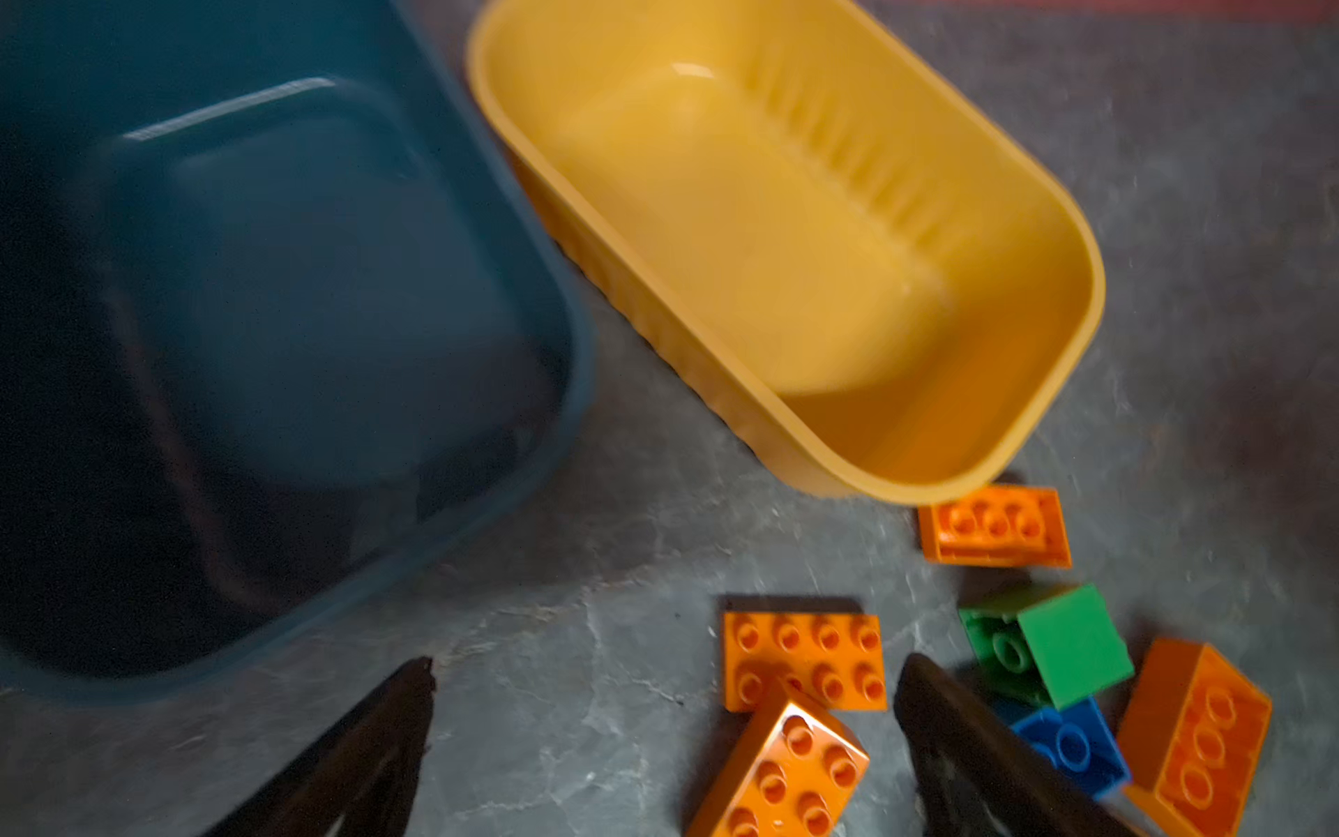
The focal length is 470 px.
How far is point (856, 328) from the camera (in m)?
0.235
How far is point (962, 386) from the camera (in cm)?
20.9
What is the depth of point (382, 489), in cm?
18.4
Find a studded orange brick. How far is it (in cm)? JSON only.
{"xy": [820, 652], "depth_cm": 18.4}
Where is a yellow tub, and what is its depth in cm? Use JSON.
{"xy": [834, 245], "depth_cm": 24.7}
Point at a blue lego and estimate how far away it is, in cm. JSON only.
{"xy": [1071, 736], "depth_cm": 18.1}
